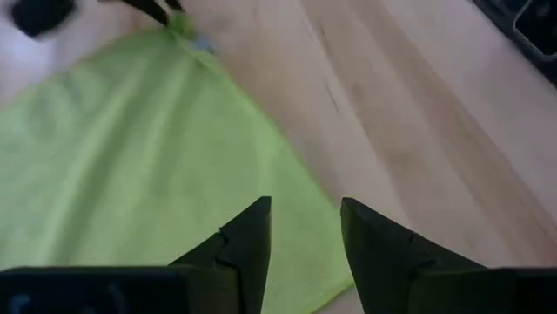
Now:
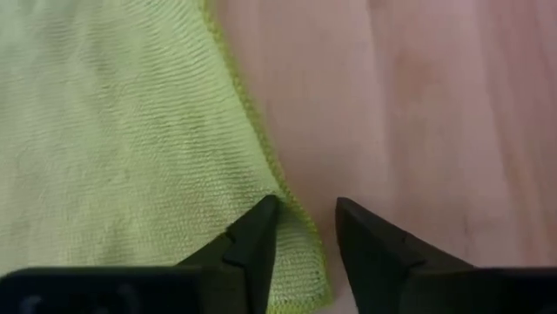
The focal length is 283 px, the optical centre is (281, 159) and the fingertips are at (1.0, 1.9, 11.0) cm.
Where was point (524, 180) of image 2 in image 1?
[497, 214]
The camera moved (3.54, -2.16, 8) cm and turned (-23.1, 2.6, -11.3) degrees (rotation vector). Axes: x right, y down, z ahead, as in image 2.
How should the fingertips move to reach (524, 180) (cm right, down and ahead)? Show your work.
Same point in image 1: (497, 214)
Lens distortion: small
Without the rotation = (497, 214) rotated by (23.1, -2.6, 11.3) degrees = (470, 138)
Shift in x = 470 - 524 = -54 px
Pixels from centre = 470 - 281 = 189 px
Depth = (focal length × move right - pixels from centre × move ahead) / shift = (283 × 3.54 - 189 × 8) / (-54) = (1001.82 - 1512) / (-54) = -510.18 / (-54) = 9.4 cm
Right of the camera = (x - centre x) × depth / focal length = (524 - 281) × 9.4 / 283 = 8.1 cm
Down from the camera = (y - centre y) × depth / focal length = (180 - 159) × 9.4 / 283 = 0.7 cm
From the fingertips = (right, down, depth) - fingertips = (8.1, 0.7, 9.4) - (1.0, 1.9, 11.0) = (7.1, -1.2, -1.6) cm
Between the fingers? no
